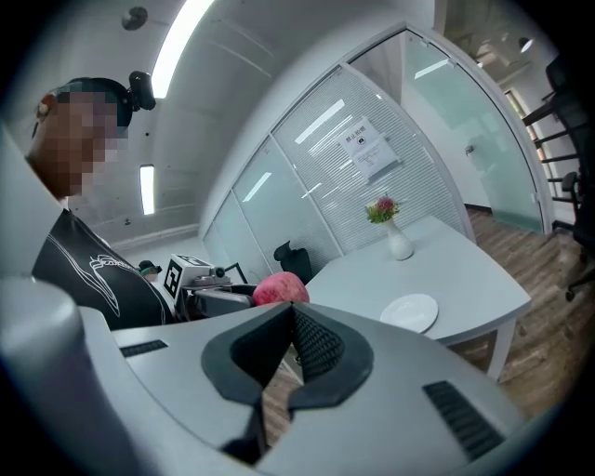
Question: Of point x=210, y=191 and the plate, which sits deeper in the scene?
Answer: That's point x=210, y=191.

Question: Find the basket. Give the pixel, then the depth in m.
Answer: This photo doesn't show any basket.

Question: Does point x=243, y=234 appear closer to the camera than point x=185, y=298 in this picture?
Answer: No

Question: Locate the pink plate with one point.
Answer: I can't spot any pink plate.

